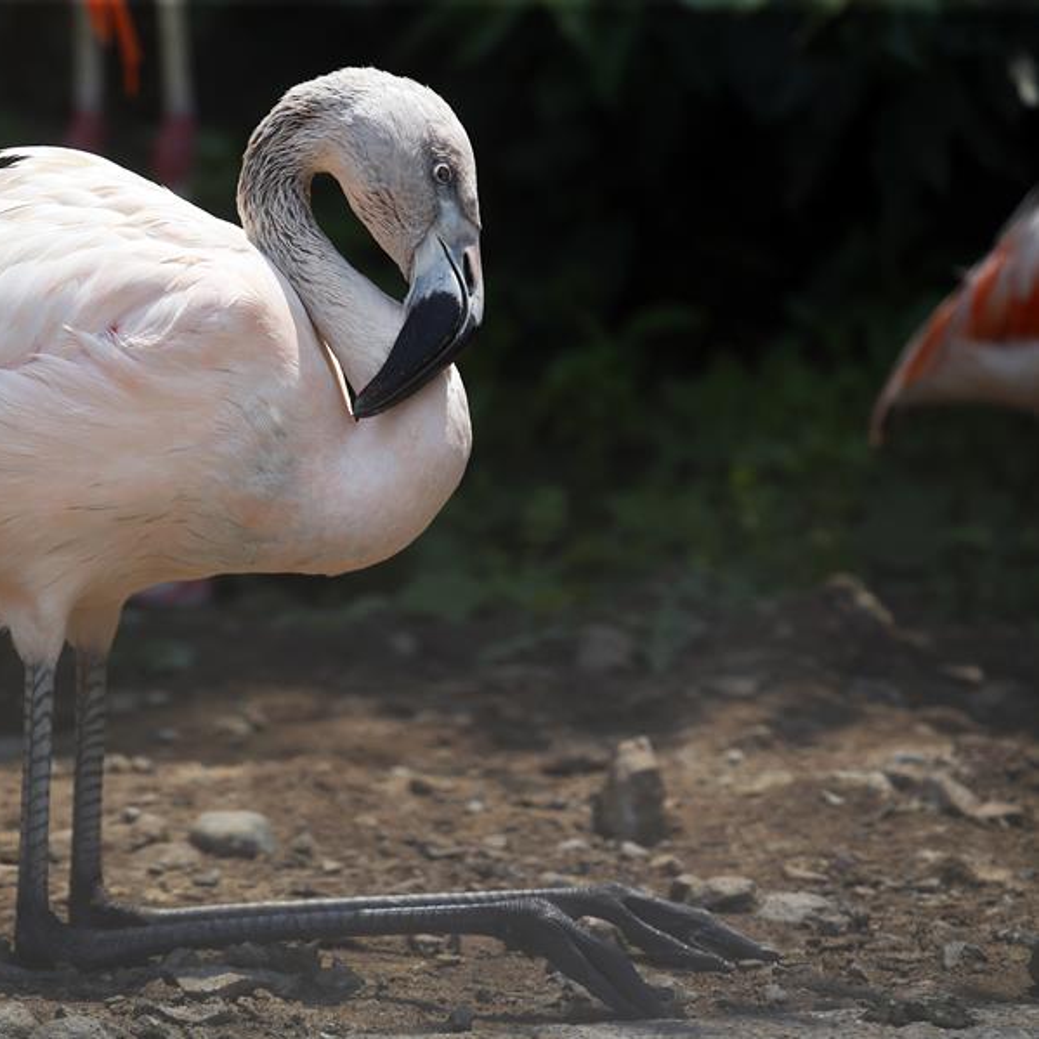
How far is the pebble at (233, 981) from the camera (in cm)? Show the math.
Opposite edges: (172, 981), (296, 981)
True span ≈ 20.6 cm
Apparent span = 296 − 172 = 124 px
Focal length ≈ 4060 px
Distance = focal length × true span / apparent span = 4060 × 20.6 / 124 = 674.5 cm
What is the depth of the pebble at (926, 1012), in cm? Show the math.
Opposite edges: (864, 1010), (973, 1014)
True span ≈ 17.1 cm
Apparent span = √((973 − 864)² + (1014 − 1010)²) = 109 px
Distance = focal length × true span / apparent span = 4060 × 17.1 / 109 = 636.9 cm
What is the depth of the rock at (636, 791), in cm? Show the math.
Opposite edges: (637, 735), (637, 845)
True span ≈ 21.8 cm
Apparent span = 845 − 735 = 110 px
Distance = focal length × true span / apparent span = 4060 × 21.8 / 110 = 804.6 cm
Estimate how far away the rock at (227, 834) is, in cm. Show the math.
Opposite edges: (187, 832), (276, 837)
True span ≈ 17.5 cm
Apparent span = √((276 − 187)² + (837 − 832)²) = 89 px
Distance = focal length × true span / apparent span = 4060 × 17.5 / 89 = 798.3 cm
